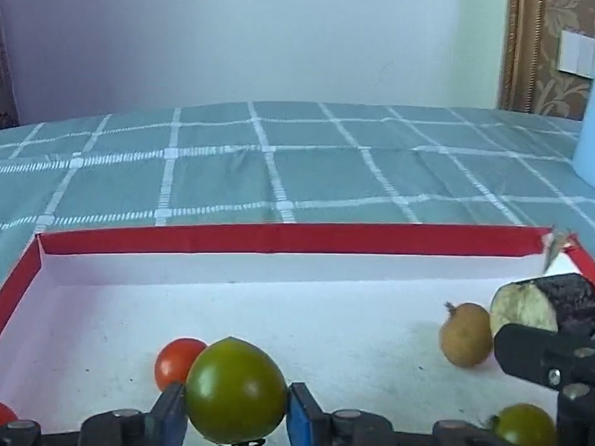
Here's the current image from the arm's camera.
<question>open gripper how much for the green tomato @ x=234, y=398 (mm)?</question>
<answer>approximately 33 millimetres</answer>
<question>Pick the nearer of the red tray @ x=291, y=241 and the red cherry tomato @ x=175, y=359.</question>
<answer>the red cherry tomato</answer>
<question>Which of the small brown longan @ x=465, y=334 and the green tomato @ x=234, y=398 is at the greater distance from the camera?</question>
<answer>the small brown longan</answer>
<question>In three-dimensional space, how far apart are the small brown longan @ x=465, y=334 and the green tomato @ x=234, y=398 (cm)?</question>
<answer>approximately 12.3 centimetres</answer>
